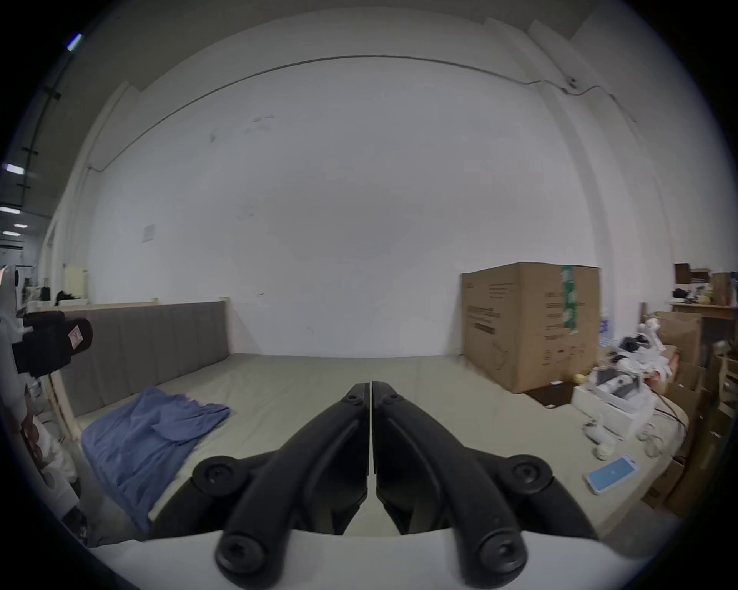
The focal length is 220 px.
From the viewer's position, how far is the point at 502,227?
1251 mm

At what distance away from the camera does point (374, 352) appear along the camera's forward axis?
1278mm

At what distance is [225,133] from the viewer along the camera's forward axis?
1.295m

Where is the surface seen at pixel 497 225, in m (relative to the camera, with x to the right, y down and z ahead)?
(0.863, -0.467, 1.253)

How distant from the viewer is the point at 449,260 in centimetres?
126.8

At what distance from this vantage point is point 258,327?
130.1cm

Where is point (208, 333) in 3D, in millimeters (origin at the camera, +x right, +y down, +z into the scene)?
(-934, 221, 1035)

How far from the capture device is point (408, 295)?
1.275 m

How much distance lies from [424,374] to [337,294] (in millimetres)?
669

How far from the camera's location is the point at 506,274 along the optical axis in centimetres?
75.1

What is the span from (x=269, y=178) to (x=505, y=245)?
5.509 ft

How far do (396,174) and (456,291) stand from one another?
0.836m

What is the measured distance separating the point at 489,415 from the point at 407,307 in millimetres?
804

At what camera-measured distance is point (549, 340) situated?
0.642 metres

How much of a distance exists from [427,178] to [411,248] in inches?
19.63

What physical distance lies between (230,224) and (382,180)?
3.591 ft

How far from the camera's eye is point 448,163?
4.135 ft

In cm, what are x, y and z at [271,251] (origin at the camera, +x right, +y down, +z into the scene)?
(-62.7, -28.2, 129.5)
